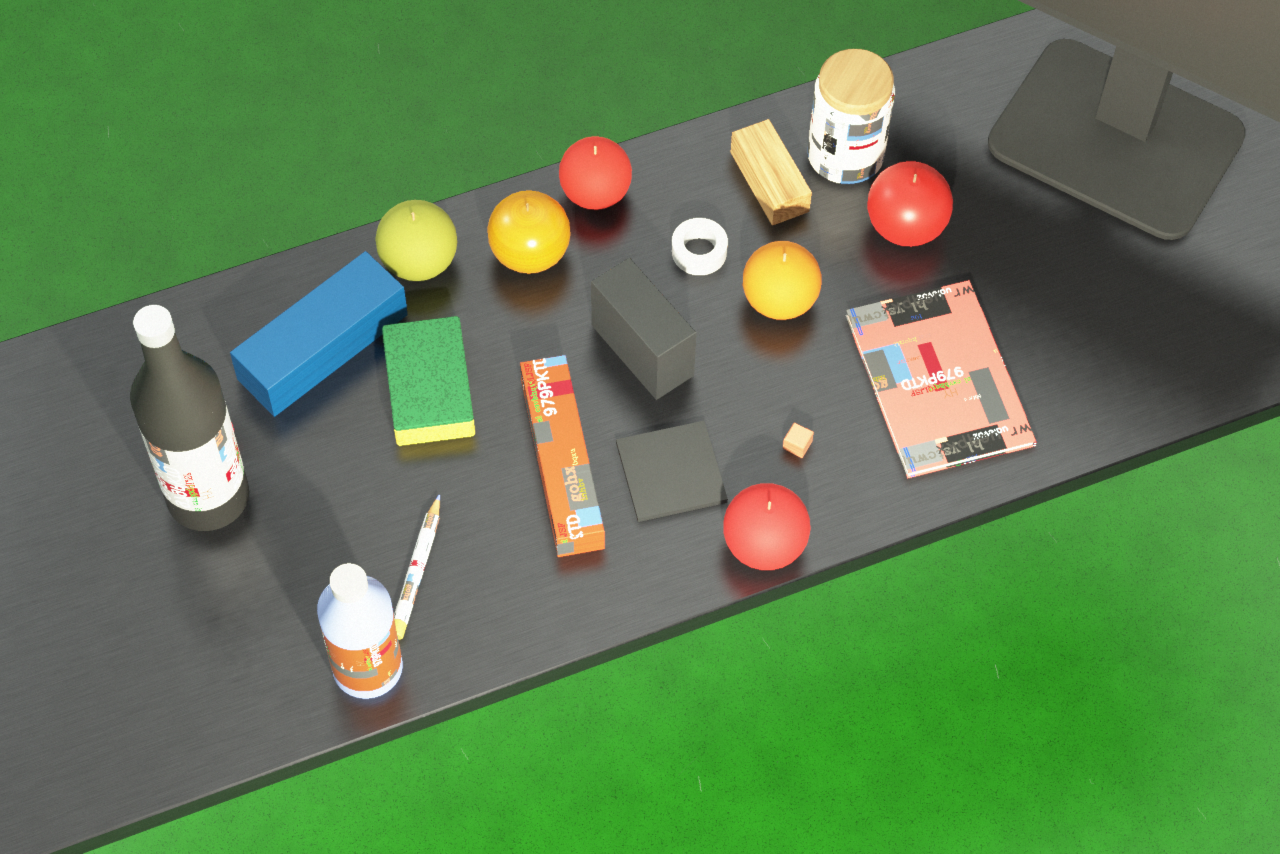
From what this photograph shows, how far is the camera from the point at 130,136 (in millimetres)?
3250

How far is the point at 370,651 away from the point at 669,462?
0.353 meters

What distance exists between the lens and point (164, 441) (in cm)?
203.7

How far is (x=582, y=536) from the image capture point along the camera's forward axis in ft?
7.038

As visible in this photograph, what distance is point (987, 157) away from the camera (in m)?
2.391

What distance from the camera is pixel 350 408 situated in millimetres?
2245

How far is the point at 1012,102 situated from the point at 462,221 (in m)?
0.563

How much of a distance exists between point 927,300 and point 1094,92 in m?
0.307

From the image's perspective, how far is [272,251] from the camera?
3.162 meters

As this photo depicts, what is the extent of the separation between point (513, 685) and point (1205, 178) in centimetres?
85.5

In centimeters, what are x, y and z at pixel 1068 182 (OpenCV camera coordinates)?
(42.0, -24.0, 236.5)

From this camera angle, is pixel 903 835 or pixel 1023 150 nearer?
pixel 1023 150

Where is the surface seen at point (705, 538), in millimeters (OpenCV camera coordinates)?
(59, 101, 2183)

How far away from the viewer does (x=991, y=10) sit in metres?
3.368

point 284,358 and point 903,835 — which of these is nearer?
point 284,358

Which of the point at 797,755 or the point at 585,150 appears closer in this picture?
the point at 585,150

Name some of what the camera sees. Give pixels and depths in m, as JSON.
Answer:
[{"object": "sponge", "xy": [428, 380], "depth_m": 2.221}]

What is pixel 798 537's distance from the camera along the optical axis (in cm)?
212.3
